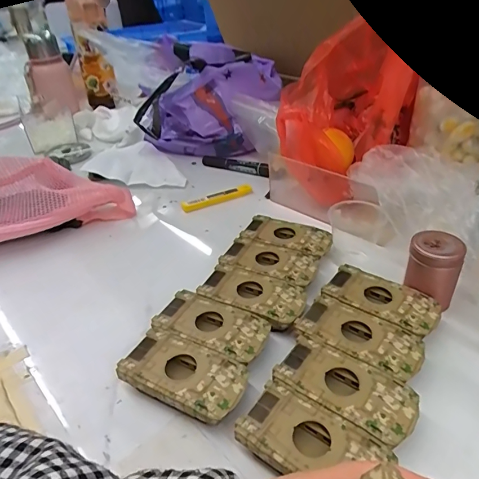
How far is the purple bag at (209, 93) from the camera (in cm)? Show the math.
Edge pixels: (158, 44), (281, 83)
Physical span ≈ 23.1 cm
Span in pixels = √((281 - 158)² + (83 - 44)²) = 129 px
Focal length ≈ 410 px
Depth = focal length × physical span / span in pixels = 410 × 23.1 / 129 = 73.4 cm
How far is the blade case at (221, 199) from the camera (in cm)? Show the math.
Edge pixels: (182, 208), (251, 187)
Physical span ≈ 10.1 cm
Span in pixels = √((251 - 182)² + (208 - 187)²) = 72 px
Depth = focal length × physical span / span in pixels = 410 × 10.1 / 72 = 57.5 cm
